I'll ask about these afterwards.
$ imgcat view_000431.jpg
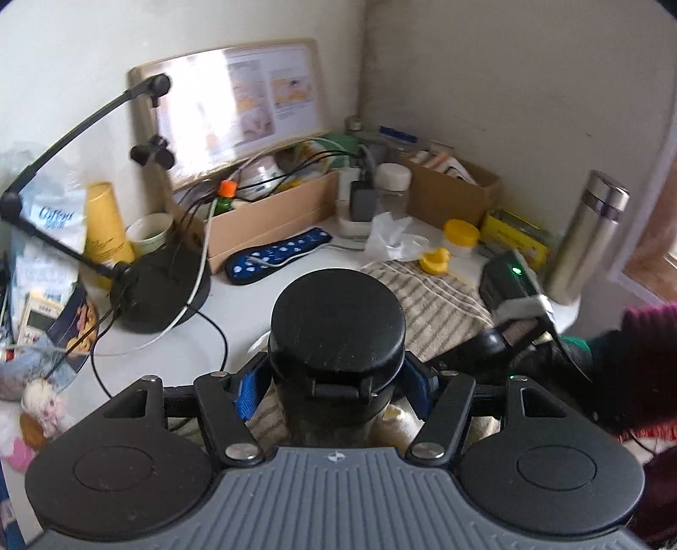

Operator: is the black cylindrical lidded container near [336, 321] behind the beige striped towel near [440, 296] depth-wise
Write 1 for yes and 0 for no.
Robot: 0
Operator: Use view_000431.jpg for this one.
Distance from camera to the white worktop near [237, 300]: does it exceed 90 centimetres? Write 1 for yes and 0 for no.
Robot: 0
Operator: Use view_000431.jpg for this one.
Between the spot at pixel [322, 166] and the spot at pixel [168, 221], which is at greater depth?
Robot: spot at pixel [322, 166]
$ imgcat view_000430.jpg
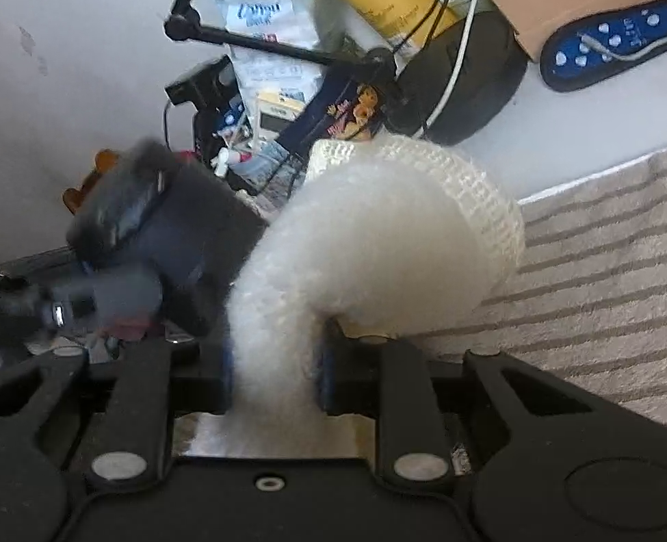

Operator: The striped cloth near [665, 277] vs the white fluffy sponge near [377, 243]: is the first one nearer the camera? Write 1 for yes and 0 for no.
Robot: 0
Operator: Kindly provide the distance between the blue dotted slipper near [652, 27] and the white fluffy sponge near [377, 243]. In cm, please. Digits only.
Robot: 31.3
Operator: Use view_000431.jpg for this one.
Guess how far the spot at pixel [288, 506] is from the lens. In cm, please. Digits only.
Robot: 4.3
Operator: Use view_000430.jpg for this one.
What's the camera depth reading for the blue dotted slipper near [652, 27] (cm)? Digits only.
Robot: 27.5
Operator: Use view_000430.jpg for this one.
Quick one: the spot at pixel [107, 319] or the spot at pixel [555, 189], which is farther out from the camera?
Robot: spot at pixel [555, 189]
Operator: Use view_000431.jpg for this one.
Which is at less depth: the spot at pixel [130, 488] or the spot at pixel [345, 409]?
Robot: spot at pixel [130, 488]
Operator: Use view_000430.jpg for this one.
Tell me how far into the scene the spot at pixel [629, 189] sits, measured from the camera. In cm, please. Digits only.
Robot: 25.1
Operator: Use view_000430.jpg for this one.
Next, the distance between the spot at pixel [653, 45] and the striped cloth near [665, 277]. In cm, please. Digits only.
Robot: 16.9
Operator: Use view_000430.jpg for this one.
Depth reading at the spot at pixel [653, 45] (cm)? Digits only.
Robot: 26.8
